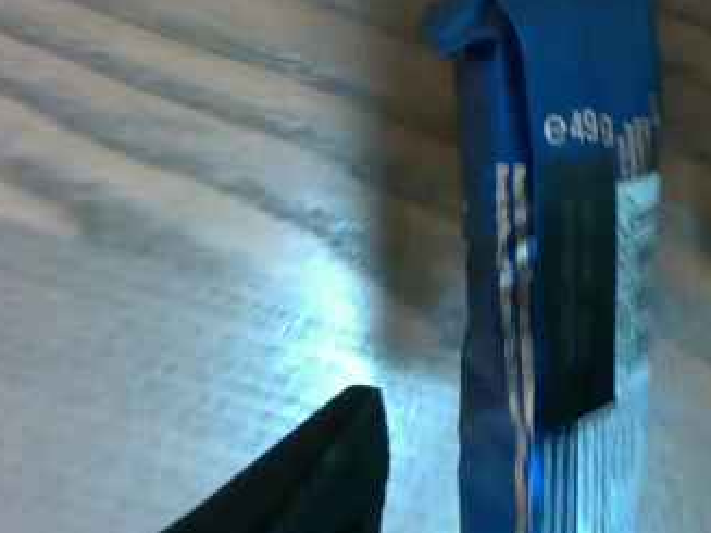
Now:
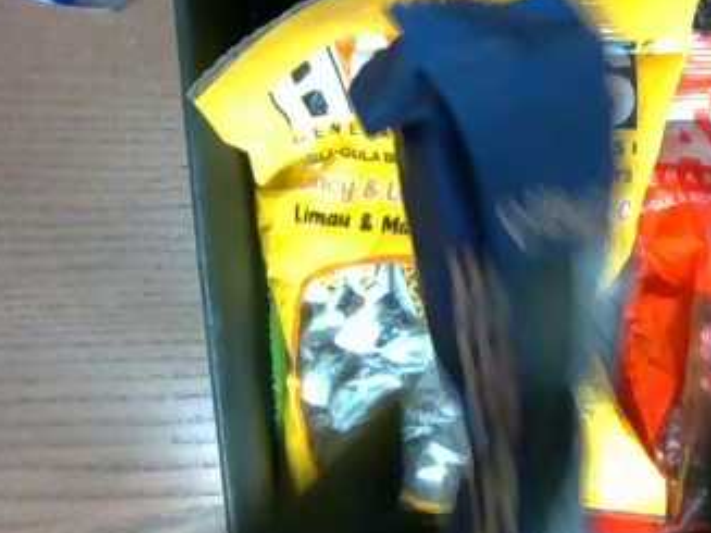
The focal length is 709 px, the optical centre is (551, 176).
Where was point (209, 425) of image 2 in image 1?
out of view
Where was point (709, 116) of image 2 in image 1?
out of view
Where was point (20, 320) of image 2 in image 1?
out of view
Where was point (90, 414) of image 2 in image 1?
out of view
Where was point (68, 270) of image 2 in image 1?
out of view
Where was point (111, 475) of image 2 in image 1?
out of view
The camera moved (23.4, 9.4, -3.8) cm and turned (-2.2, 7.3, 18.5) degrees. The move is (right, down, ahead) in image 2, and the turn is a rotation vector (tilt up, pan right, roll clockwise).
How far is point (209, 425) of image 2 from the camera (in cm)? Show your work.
In image 1: out of view, so can't triangulate
Depth by eye ≈ 22.3 cm
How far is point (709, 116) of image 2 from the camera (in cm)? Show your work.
In image 1: out of view, so can't triangulate
Depth by eye ≈ 18.4 cm
